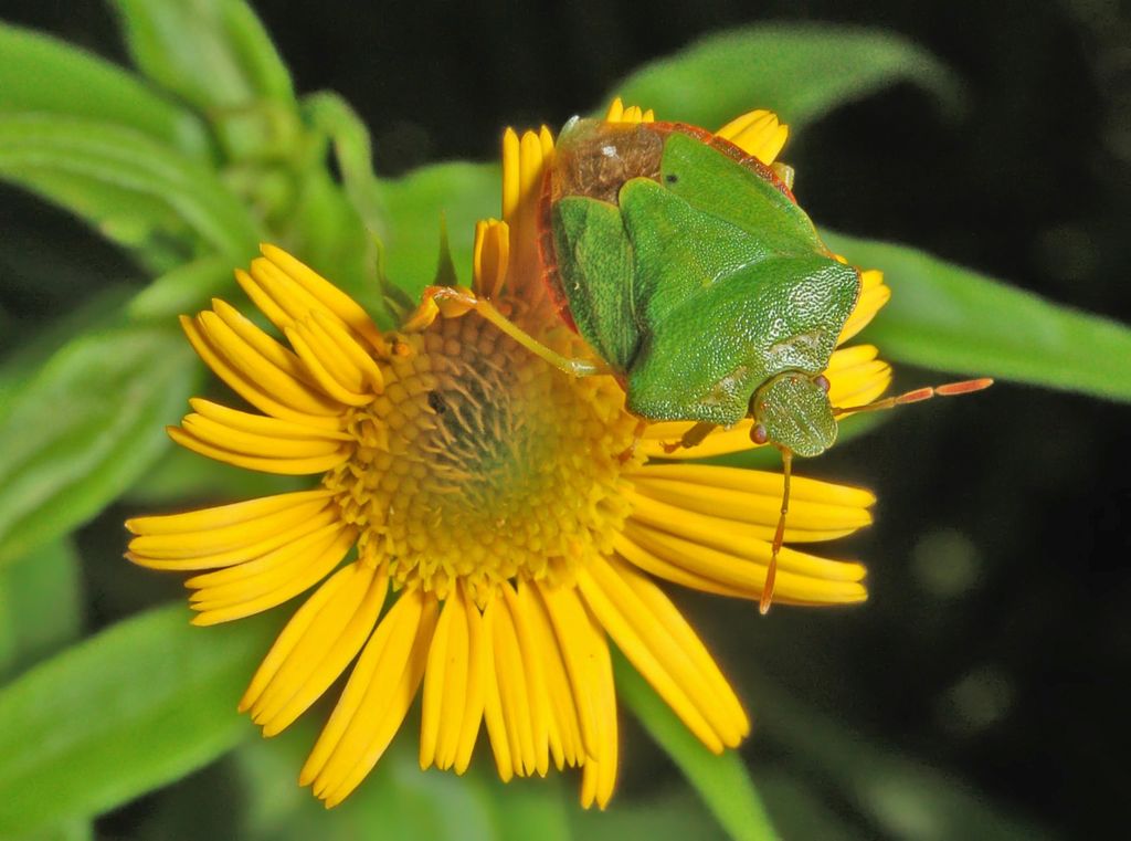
open gripper how much for the yellow daisy flower, in inches? A rough figure will do. Answer in a sentence.
=> It's about 1 inch across.
How far off is the yellow daisy flower from whoever took this picture, in inches? A rough figure will do. Tell me briefly.
=> Somewhere near 2 inches.
